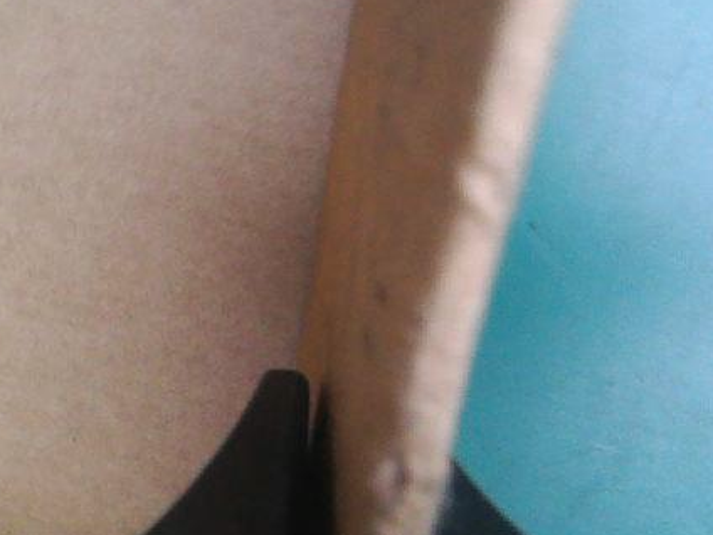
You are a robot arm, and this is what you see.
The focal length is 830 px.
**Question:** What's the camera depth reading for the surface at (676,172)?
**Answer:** approximately 15.1 centimeters

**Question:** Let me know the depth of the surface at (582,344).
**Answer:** approximately 16.2 centimeters

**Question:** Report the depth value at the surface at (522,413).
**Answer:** approximately 16.7 centimeters

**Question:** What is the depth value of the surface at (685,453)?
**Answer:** approximately 16.4 centimeters

